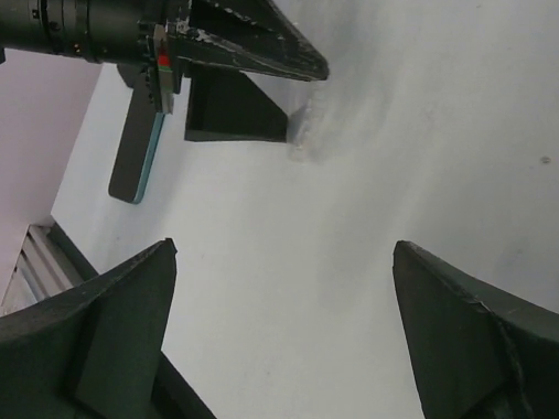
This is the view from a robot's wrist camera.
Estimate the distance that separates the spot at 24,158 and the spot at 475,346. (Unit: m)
About 0.682 m, straight-line.
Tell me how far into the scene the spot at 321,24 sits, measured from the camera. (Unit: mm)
The depth is 333 mm.
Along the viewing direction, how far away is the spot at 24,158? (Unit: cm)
The spot at 24,158 sits about 62.3 cm away.
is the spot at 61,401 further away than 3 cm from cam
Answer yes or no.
Yes.
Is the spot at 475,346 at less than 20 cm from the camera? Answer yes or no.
Yes.
